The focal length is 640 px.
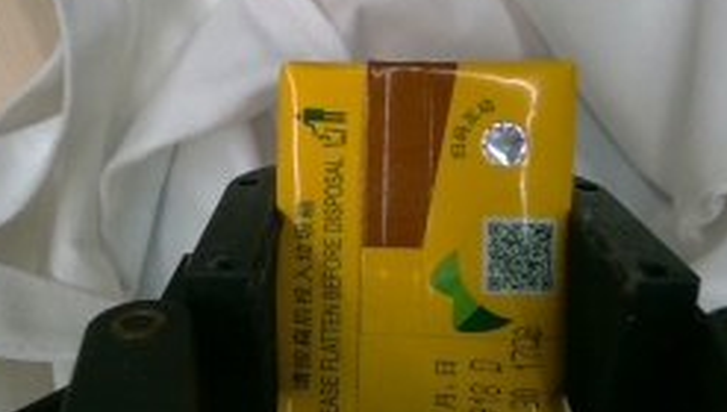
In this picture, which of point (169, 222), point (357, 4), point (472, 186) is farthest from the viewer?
point (169, 222)

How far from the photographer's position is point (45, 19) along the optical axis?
0.701 feet

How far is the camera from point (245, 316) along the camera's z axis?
6.4 centimetres

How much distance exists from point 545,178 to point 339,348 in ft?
0.100

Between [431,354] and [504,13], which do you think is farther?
[504,13]

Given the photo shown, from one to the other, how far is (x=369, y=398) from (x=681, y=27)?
0.544 ft

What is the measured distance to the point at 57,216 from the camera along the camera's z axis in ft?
0.580

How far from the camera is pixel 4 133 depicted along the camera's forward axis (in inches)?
6.57

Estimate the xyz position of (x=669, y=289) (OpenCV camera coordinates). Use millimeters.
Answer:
(29, 8, 62)

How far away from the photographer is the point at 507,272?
0.073m

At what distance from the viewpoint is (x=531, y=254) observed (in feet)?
0.240

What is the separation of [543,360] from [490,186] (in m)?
0.021

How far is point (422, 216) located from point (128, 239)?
0.495 feet

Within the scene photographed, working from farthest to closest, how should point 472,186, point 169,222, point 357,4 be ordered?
point 169,222, point 357,4, point 472,186

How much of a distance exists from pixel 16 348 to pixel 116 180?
0.170 feet

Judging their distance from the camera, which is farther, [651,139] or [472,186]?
[651,139]

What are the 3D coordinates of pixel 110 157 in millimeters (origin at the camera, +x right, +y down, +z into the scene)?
(-73, -14, 181)

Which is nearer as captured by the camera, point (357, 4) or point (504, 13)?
point (357, 4)

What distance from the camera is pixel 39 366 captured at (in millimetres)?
193

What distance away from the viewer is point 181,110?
0.583 ft

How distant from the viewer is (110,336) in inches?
2.39

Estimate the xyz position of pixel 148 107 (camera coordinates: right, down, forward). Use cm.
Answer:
(-6.2, -2.9, 18.2)

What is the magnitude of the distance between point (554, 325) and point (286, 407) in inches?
1.28
